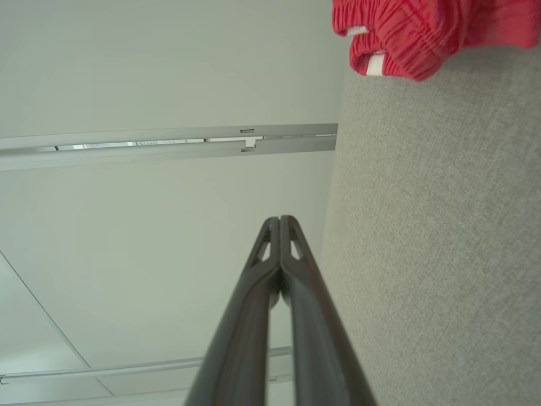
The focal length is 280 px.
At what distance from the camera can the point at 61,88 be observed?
57.2 centimetres

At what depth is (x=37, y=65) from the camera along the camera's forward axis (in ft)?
1.78

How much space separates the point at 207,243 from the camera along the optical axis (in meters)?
0.83

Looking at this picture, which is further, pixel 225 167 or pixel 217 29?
pixel 225 167

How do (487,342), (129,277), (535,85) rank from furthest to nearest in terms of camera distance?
(129,277) > (487,342) > (535,85)

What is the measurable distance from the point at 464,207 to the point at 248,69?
54.1 cm

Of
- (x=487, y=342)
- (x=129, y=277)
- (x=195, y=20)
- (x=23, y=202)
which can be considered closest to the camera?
(x=487, y=342)

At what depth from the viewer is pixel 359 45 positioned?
0.19 metres

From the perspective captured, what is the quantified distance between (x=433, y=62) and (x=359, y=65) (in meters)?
0.09

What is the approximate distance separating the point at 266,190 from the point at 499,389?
25.02 inches

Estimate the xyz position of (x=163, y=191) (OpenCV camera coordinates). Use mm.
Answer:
(-281, -30, 725)

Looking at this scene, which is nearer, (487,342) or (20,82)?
(487,342)

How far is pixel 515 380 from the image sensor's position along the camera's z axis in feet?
0.45

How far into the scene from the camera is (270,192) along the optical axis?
0.76 meters

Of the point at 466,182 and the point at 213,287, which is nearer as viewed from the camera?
the point at 466,182

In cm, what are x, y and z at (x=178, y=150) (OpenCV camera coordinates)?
(-22.5, -12.7, 67.3)

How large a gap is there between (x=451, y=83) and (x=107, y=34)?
2.035 ft

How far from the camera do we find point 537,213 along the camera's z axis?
121 mm

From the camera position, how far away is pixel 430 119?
185 mm

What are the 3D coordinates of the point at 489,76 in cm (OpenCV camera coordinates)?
(11.5, -6.6, 14.0)

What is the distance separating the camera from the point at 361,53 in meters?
0.19

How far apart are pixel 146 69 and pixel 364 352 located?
63.6 centimetres

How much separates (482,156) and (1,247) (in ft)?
3.62
